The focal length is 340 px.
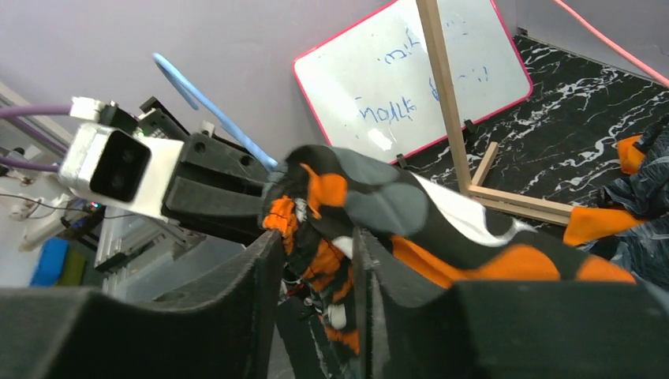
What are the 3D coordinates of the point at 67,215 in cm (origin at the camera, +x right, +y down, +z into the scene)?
(-93.6, 7.7, 118.2)

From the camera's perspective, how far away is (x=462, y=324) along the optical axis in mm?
41

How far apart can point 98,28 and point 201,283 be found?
28.03 inches

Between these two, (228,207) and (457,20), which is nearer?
(228,207)

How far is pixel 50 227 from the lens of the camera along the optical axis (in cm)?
116.8

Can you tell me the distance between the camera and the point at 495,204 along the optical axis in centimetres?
58.4

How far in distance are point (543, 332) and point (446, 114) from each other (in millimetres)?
476

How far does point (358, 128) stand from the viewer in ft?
2.42

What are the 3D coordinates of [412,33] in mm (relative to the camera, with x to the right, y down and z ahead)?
(157, -325, 693)

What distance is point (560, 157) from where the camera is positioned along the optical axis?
24.13 inches

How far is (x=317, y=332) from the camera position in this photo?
59.9cm

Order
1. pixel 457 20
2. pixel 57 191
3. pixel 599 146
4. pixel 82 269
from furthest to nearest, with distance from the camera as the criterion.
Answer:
pixel 82 269, pixel 57 191, pixel 457 20, pixel 599 146

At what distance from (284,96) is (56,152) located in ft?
1.53

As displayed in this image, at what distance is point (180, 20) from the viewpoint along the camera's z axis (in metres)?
0.63

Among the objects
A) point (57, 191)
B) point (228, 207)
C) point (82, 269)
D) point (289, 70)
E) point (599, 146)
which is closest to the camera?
point (228, 207)

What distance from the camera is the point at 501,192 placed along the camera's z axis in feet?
1.86

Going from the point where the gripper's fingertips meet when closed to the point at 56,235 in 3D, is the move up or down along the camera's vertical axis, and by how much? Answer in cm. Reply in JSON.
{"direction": "down", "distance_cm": 13.7}

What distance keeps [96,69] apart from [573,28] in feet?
3.23

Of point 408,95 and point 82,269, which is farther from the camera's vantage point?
point 82,269

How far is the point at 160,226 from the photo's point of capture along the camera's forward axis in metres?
0.83

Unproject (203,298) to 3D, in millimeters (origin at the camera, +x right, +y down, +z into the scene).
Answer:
(-27, 22, 70)

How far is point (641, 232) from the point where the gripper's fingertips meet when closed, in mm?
496

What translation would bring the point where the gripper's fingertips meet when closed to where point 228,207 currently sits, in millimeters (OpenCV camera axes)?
(-64, -8, 80)

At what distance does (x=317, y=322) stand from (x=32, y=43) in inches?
26.96

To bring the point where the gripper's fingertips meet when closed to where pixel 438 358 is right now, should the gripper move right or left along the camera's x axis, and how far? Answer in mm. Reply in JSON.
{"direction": "right", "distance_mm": 23}

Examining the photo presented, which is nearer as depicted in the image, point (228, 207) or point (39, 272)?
point (228, 207)

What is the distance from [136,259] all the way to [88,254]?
1.95 meters
